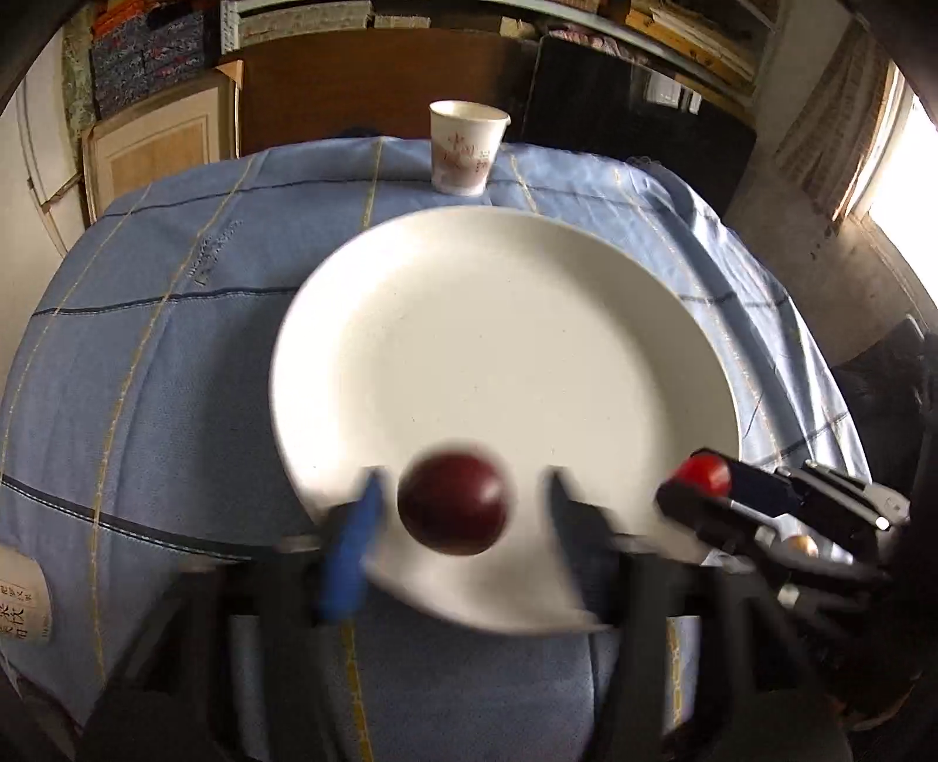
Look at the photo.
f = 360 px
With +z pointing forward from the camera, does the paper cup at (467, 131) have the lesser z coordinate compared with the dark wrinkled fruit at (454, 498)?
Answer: no
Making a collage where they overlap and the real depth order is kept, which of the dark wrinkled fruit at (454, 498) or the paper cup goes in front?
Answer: the dark wrinkled fruit
